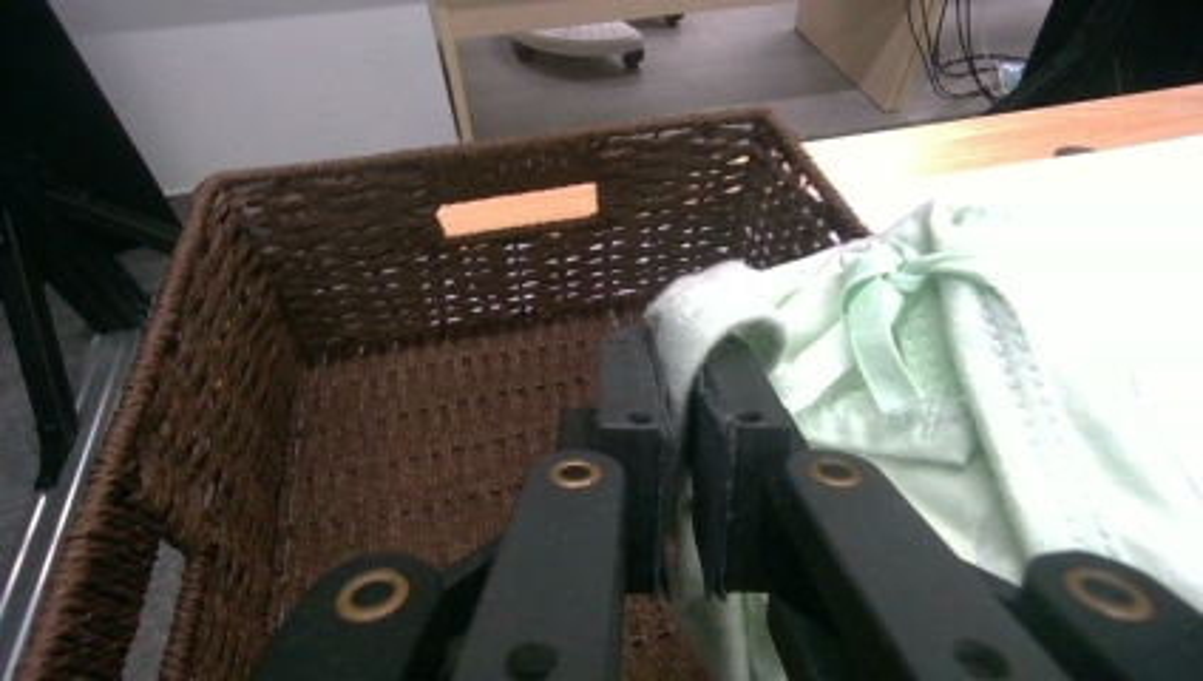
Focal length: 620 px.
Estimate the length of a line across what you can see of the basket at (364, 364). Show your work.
Actual size ≈ 26.9 cm
Edge pixels: (40, 611), (636, 125)
Size in the image = √((636 - 40)² + (611 - 125)²) = 769 px
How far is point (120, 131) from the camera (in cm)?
98.6
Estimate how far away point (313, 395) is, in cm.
32.7
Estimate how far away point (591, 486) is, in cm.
6.9
